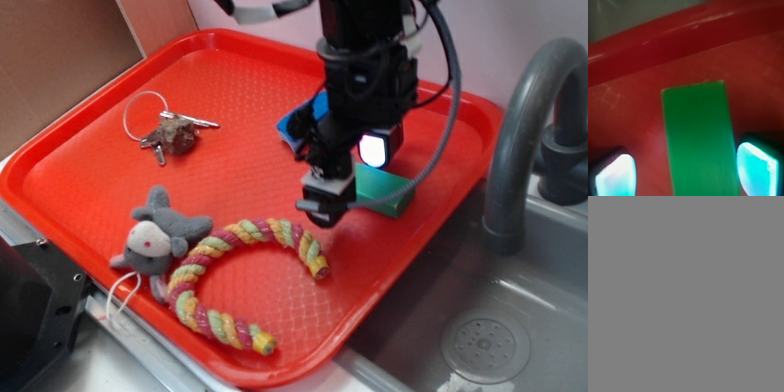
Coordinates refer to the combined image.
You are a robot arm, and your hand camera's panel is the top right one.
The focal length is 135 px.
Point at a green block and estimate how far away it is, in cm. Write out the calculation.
Location: (700, 138)
Edge pixels: (667, 145), (733, 137)
Span in pixels = sqrt((733 - 667)^2 + (145 - 137)^2) = 66 px
Physical span: about 3.5 cm
Depth = focal length * physical span / span in pixels = 135 * 3.5 / 66 = 7.2 cm
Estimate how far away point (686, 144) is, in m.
0.070
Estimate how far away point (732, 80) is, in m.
0.087
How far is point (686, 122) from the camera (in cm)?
7.1
